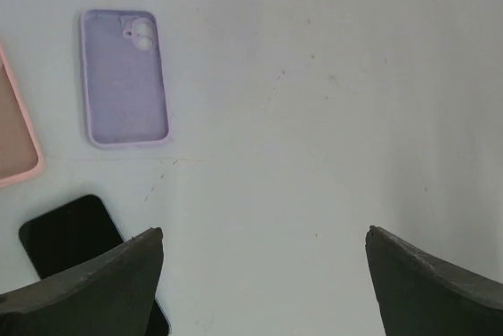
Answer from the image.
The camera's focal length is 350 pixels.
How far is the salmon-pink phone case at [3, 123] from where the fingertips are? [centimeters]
29.5 cm
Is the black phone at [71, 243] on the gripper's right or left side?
left
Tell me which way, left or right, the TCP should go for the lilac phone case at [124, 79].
left
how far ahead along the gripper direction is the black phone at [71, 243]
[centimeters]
7.7 cm
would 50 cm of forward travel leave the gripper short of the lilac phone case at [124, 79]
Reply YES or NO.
NO
